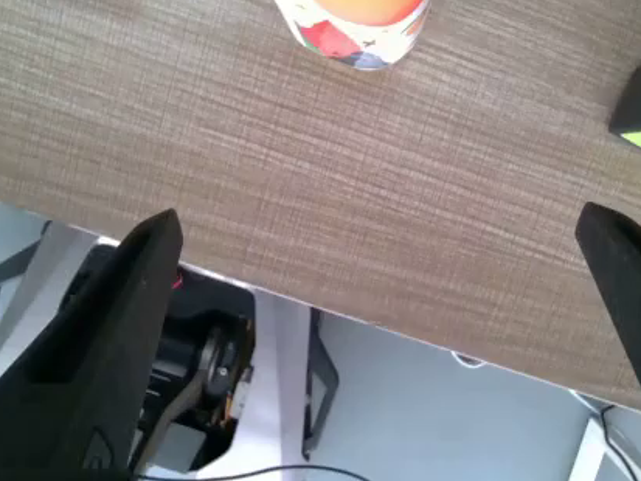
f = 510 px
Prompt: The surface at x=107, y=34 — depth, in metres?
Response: about 0.246 metres

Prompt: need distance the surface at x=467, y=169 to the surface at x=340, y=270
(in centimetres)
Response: about 7.8 centimetres

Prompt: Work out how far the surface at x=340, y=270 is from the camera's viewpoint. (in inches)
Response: about 9.9 inches

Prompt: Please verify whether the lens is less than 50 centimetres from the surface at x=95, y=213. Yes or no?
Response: yes

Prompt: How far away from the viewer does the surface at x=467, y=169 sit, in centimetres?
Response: about 24.0 centimetres

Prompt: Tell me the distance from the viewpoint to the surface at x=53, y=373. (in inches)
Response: about 3.1 inches

